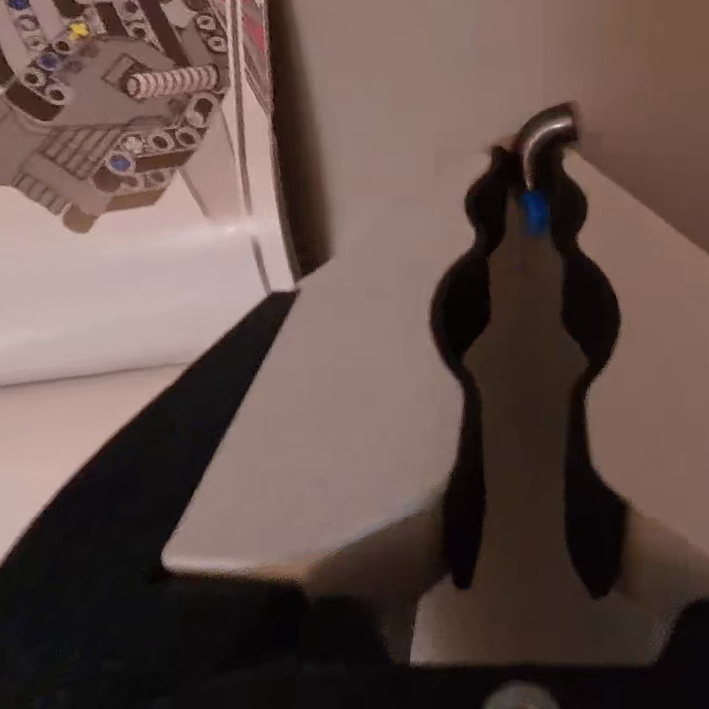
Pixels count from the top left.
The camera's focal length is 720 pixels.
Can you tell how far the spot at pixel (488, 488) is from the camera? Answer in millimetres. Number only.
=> 162
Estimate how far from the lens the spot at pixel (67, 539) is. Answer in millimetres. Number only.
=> 78
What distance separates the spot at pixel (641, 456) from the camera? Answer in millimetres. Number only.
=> 72
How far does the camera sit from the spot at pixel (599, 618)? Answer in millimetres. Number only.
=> 163
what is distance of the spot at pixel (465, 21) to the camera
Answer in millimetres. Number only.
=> 142
